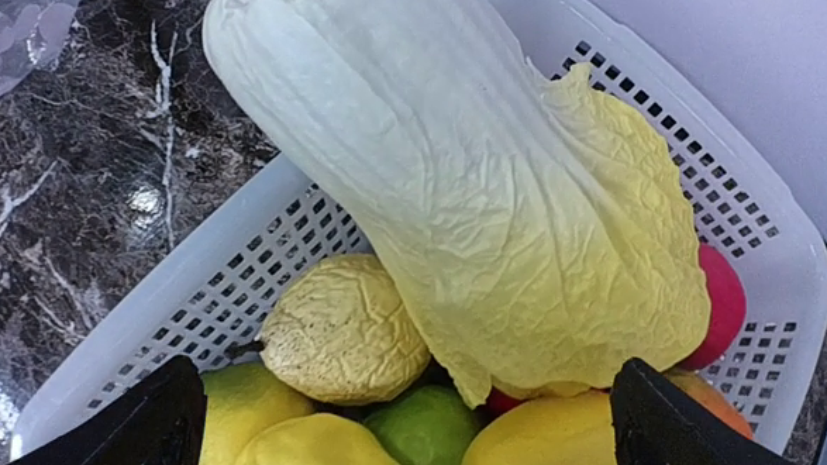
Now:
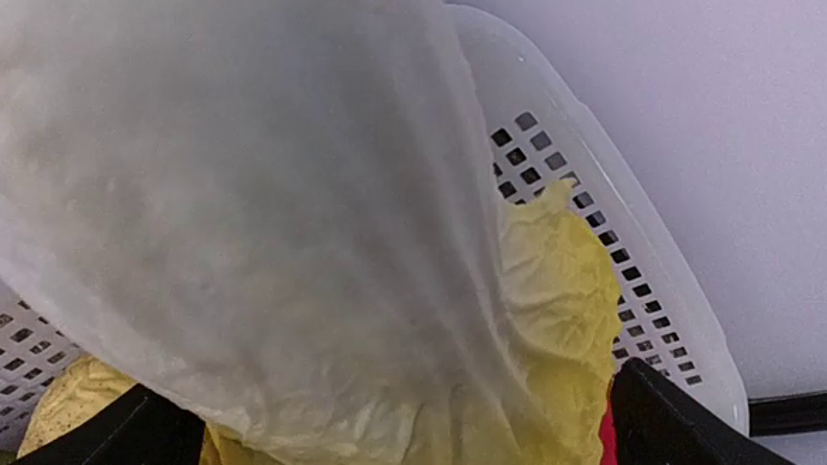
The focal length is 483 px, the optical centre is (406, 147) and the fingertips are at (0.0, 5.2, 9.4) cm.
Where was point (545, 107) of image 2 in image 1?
[593, 34]
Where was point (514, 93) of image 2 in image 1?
[566, 28]
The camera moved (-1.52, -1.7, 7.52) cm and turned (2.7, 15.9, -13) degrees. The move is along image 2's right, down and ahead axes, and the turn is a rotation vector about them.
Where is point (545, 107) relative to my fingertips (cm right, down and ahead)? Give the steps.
Same point in image 1: (593, 34)
Lens distortion: too large to triangulate
Depth ≈ 17.8 cm
Right of the camera ≈ 5.3 cm
Down from the camera ≈ -1.5 cm
Offset = (right, down, depth) − fingertips = (5.3, -1.5, 17.8) − (0.0, 5.2, 9.4) = (5.3, -6.7, 8.4) cm
Would the fingertips close on that exact spot? no
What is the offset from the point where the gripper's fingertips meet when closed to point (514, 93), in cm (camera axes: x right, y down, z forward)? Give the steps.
Same point in image 1: (566, 28)
Lens distortion: too large to triangulate
Depth ≈ 18.0 cm
Right of the camera = (x − centre x) × depth ÷ focal length = (514 − 406) × 18.0 ÷ 483 = 4.0 cm
Down from the camera = (y − centre y) × depth ÷ focal length = (93 − 147) × 18.0 ÷ 483 = -2.0 cm
Offset = (right, down, depth) − fingertips = (4.0, -2.0, 18.0) − (0.0, 5.2, 9.4) = (4.0, -7.2, 8.6) cm
Would the fingertips close on that exact spot? no
